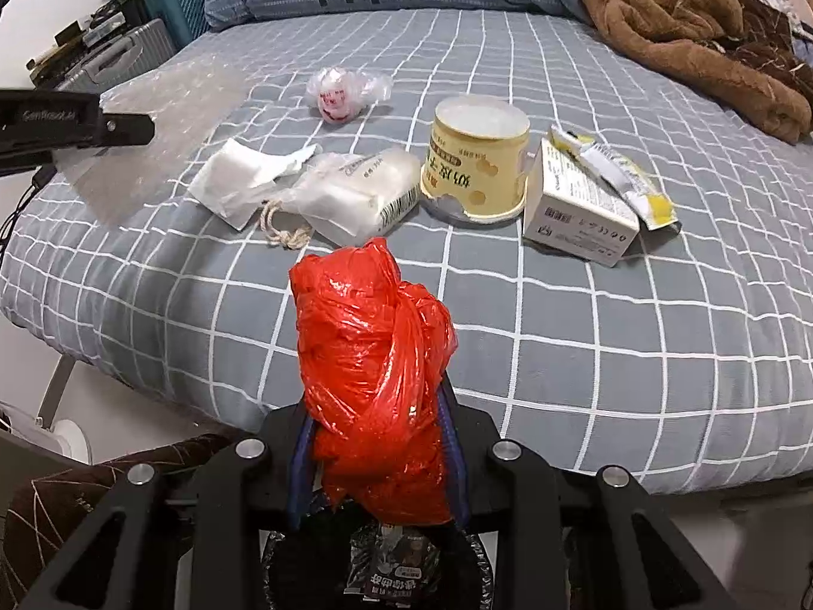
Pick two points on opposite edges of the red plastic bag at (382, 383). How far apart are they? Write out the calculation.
Real size ~ 3.8 cm
Opposite edges: (304, 392), (441, 377)
Size in pixels = sqrt((441 - 304)**2 + (392 - 377)**2) = 138 px
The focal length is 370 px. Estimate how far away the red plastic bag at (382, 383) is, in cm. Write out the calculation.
Depth = focal length * real size / size in pixels = 370 * 3.8 / 138 = 10.2 cm
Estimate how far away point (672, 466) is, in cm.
15.7
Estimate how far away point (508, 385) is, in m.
0.187
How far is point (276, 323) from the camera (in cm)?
22.5
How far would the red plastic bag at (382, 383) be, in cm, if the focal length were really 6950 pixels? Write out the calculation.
Depth = focal length * real size / size in pixels = 6950 * 3.8 / 138 = 191.4 cm
